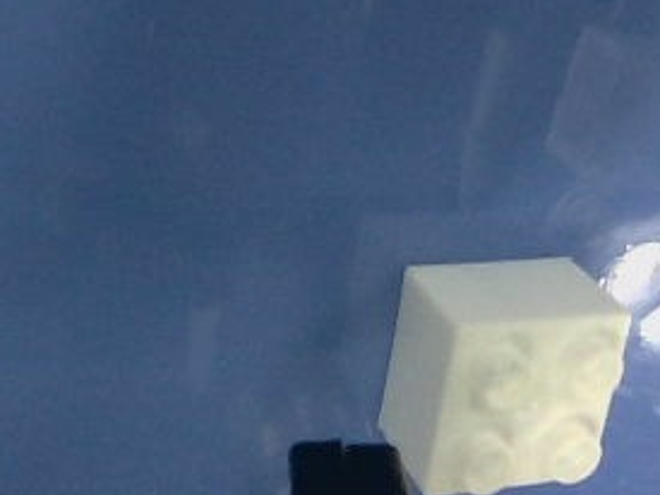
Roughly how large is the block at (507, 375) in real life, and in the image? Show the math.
Physical size ≈ 3.7 cm
Opposite edges: (388, 381), (620, 371)
Size in the image = sqrt((620 - 388)^2 + (381 - 371)^2) = 232 px
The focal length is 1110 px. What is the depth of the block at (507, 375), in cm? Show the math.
Depth = focal length * physical size / size in the image = 1110 * 3.7 / 232 = 17.7 cm
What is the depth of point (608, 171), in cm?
18.6
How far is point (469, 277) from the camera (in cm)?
18.0
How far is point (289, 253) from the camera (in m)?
0.172
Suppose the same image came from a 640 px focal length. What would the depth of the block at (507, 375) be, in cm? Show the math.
Depth = focal length * physical size / size in the image = 640 * 3.7 / 232 = 10.2 cm
